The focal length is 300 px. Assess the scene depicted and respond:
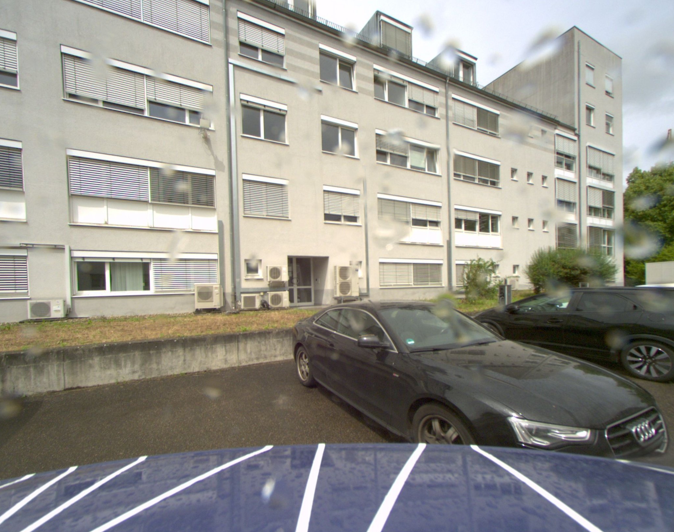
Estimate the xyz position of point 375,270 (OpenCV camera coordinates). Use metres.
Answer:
(1.78, 0.26, 14.08)

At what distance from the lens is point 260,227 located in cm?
1158

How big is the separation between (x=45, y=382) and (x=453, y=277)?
16454mm

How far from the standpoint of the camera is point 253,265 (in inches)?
452

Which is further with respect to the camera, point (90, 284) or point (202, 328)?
point (90, 284)

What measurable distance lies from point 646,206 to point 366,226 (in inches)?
1358

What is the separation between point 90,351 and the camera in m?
4.92

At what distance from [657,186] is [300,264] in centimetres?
3787

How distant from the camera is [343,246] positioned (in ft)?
43.3

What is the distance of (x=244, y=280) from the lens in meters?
11.1

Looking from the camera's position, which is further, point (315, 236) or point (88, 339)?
point (315, 236)

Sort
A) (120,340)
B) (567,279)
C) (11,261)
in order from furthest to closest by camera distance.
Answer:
(567,279) > (11,261) > (120,340)

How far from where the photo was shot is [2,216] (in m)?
8.13

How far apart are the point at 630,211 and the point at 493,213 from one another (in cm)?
2626

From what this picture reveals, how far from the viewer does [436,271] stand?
19.5 m

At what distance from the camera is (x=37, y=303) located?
8.15m

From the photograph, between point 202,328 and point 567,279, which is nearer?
point 202,328

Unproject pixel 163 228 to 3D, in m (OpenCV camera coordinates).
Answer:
(-5.93, -1.26, 10.06)

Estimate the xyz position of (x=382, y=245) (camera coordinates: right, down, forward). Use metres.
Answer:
(2.12, -0.95, 14.36)

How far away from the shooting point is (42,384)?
13.6 ft

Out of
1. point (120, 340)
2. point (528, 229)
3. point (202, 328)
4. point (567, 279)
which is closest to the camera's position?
point (120, 340)

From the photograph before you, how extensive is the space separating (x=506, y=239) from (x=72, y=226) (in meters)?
21.0

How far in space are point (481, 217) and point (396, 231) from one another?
915cm
